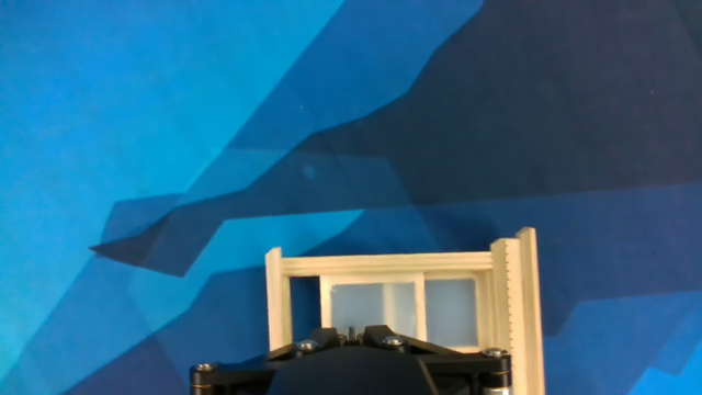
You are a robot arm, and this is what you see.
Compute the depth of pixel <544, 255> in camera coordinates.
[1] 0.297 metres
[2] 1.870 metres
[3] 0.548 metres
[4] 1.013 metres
[1] 0.297 metres
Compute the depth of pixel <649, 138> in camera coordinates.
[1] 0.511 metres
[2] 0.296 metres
[2] 0.296 metres
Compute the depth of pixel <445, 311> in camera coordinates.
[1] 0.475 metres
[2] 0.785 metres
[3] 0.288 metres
[3] 0.288 metres
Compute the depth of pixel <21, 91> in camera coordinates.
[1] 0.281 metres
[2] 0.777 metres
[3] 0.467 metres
[1] 0.281 metres
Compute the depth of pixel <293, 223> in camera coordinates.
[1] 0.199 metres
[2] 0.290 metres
[2] 0.290 metres
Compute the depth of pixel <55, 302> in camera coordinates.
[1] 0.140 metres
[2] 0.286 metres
[2] 0.286 metres
